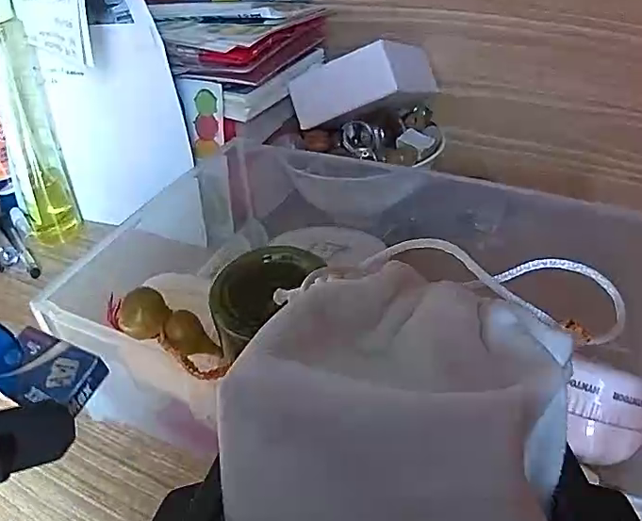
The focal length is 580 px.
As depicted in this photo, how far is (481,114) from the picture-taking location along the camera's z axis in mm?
386

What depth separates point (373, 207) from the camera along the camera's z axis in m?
0.323

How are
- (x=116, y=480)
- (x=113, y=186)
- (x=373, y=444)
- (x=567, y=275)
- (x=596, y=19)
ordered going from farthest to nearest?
1. (x=113, y=186)
2. (x=596, y=19)
3. (x=567, y=275)
4. (x=116, y=480)
5. (x=373, y=444)

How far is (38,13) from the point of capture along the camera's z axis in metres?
0.311

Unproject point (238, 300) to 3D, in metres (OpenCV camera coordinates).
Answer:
(-0.026, 0.012, 0.183)

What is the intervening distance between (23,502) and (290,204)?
0.225m

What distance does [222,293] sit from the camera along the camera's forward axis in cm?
18.3

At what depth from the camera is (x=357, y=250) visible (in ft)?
0.991

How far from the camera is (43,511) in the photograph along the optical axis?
0.762 feet

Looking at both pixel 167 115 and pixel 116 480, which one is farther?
pixel 167 115

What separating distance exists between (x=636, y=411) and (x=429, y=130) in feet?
0.779

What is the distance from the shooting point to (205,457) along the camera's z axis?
25.1 cm

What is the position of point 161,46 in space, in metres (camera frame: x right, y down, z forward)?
(-0.092, -0.121, 0.308)

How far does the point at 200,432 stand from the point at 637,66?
1.073 feet

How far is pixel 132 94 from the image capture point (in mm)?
345

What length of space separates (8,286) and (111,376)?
0.668ft

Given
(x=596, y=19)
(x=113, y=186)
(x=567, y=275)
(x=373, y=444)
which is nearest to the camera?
(x=373, y=444)

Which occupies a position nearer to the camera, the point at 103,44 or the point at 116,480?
the point at 116,480

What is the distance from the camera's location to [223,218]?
34.1 cm

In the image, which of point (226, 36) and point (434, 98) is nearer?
point (226, 36)

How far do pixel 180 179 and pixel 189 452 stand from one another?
139 millimetres

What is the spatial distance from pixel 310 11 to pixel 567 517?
0.350 meters

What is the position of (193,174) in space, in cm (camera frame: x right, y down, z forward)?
(-6.9, -4.6, 30.8)
